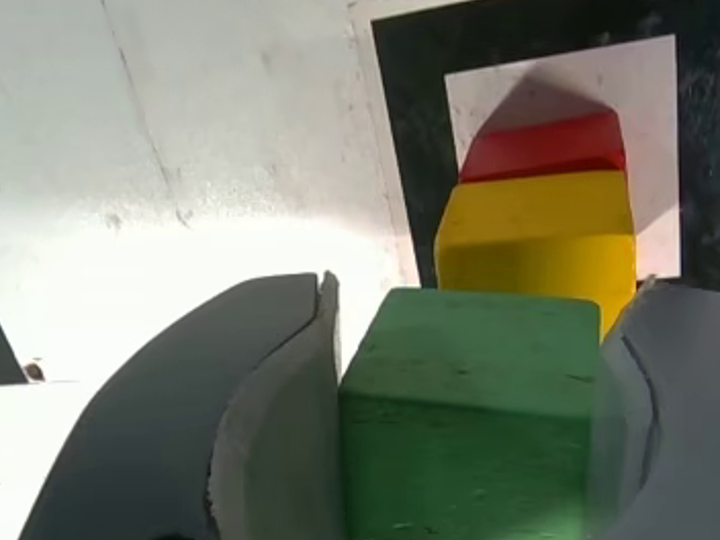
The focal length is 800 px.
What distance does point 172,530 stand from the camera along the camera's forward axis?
0.233 feet

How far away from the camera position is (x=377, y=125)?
24.5 centimetres

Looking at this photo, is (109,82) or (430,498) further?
(109,82)

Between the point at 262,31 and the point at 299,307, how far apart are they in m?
0.16

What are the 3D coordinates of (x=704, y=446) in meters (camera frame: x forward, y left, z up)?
(0.072, -0.032, -0.016)

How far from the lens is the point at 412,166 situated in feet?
0.81

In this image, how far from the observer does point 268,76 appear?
0.25 meters

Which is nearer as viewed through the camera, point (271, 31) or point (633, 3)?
point (633, 3)

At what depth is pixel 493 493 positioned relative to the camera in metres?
0.11

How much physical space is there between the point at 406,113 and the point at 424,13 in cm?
2.8

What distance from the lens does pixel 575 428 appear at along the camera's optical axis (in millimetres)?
105

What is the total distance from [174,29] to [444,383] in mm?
174

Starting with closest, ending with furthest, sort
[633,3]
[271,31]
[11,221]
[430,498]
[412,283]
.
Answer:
[430,498]
[633,3]
[271,31]
[412,283]
[11,221]

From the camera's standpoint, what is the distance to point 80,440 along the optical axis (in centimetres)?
8.3

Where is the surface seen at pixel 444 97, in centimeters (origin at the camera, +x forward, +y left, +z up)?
(23.8, -2.4, 4.9)

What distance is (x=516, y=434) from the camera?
4.18 inches

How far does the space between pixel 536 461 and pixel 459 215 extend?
0.291 ft

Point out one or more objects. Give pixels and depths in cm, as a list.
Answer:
- red cube (545, 142): 21.7 cm
- yellow cube (536, 234): 16.9 cm
